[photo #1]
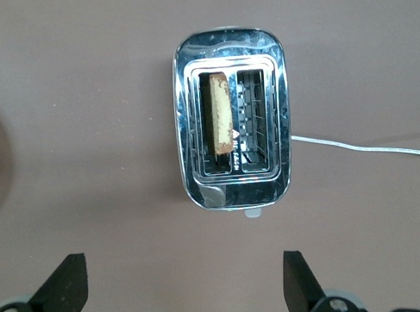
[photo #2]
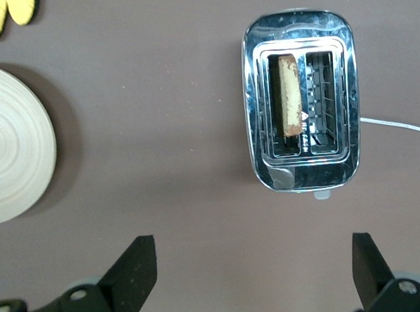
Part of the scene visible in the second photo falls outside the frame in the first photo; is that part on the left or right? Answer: left
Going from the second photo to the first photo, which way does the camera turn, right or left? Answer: right
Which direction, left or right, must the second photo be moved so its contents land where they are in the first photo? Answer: left
